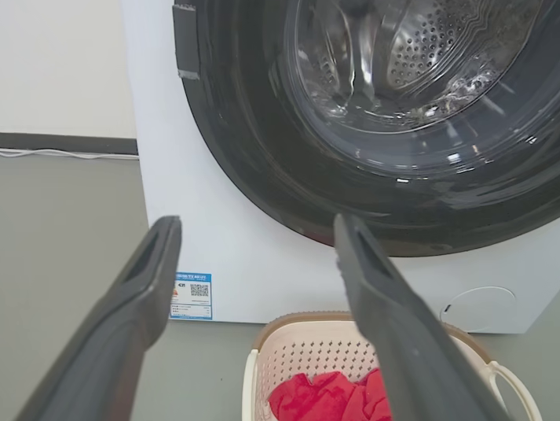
If I'm looking through this camera, how far away is the basket at pixel (312, 351) (cm)?
=> Approximately 54.2 centimeters.
If I'm looking through this camera, how far away is the surface at (450, 28) (cm)?
=> Approximately 40.0 centimeters.
If I'm looking through this camera, how far away is the surface at (331, 336) (cm)?
=> Approximately 53.3 centimeters.
If I'm looking through this camera, how far away is the surface at (343, 205) (cm)?
=> Approximately 45.6 centimeters.
If I'm looking through this camera, how far away is the surface at (320, 135) (cm)?
=> Approximately 42.8 centimeters.
If I'm looking through this camera, how far away is the surface at (283, 384) (cm)?
=> Approximately 55.4 centimeters.
Who's closer to the camera, the surface at (357, 371) or the surface at (11, 62)?
=> The surface at (357, 371).
